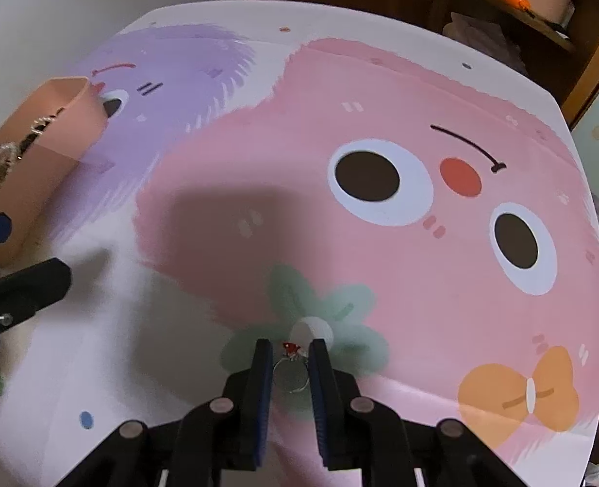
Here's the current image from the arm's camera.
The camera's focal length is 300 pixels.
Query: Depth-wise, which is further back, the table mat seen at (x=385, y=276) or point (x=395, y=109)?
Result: Point (x=395, y=109).
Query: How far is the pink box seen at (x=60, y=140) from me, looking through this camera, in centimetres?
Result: 16.6 cm.
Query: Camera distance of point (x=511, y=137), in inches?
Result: 8.3 in.
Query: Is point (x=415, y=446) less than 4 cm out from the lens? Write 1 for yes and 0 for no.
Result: 0
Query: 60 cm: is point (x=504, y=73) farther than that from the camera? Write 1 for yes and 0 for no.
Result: 0
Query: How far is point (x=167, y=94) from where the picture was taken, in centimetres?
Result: 22.3 cm.
